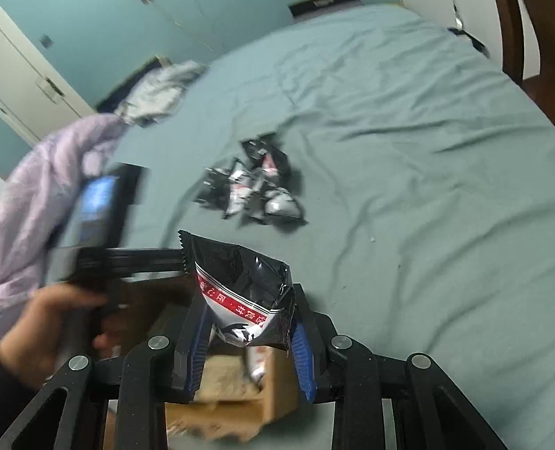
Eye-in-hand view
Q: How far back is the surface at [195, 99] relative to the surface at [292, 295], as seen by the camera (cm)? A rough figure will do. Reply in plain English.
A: Looks like 59 centimetres.
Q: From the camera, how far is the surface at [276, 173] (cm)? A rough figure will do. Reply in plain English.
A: It's about 34 centimetres away.
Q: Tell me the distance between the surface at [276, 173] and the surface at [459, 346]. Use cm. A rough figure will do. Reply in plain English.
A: roughly 29 centimetres
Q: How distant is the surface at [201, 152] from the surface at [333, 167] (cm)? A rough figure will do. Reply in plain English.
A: My estimate is 27 centimetres.
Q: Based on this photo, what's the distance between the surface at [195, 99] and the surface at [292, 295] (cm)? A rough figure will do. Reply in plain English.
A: That's roughly 74 centimetres.
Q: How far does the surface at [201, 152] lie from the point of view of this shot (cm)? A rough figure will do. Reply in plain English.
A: I'd say 50 centimetres.
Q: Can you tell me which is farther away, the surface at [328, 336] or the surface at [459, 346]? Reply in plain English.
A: The surface at [459, 346] is deeper.
